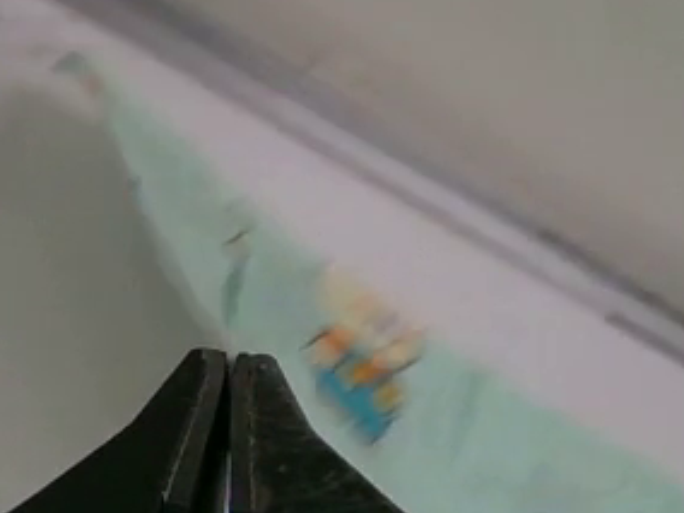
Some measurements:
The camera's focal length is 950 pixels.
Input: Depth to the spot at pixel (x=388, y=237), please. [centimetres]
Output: 54.8
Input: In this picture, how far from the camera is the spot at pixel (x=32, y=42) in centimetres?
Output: 47.5
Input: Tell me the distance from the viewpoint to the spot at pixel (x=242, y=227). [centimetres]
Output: 50.2
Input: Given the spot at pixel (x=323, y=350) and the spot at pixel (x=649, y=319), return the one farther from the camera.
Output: spot at pixel (x=649, y=319)
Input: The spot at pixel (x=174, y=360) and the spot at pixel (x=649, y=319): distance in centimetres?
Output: 33.5
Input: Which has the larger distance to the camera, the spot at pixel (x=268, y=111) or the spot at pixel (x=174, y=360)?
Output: spot at pixel (x=268, y=111)
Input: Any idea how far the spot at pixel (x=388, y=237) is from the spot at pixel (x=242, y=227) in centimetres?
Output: 9.3
